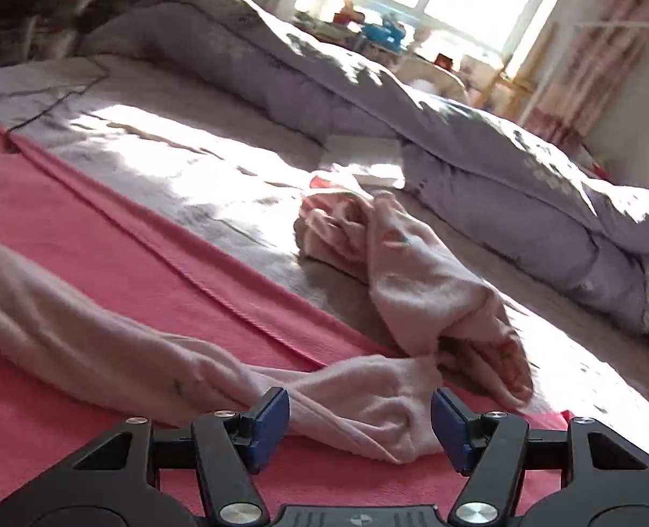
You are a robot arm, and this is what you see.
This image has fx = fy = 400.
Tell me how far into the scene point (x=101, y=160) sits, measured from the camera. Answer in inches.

Looks like 15.4 inches.

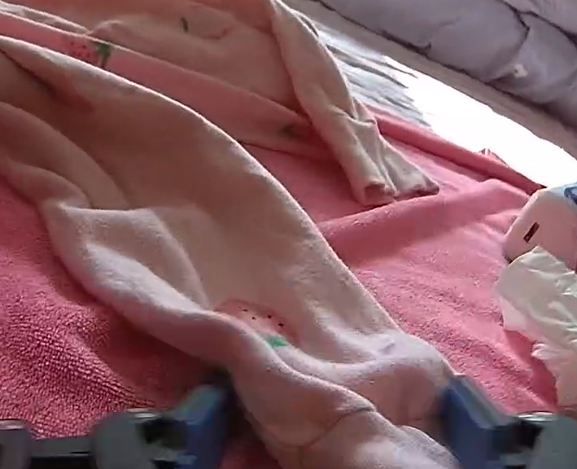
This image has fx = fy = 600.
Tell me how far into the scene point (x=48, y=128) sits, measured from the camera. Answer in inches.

Looks like 7.7 inches.

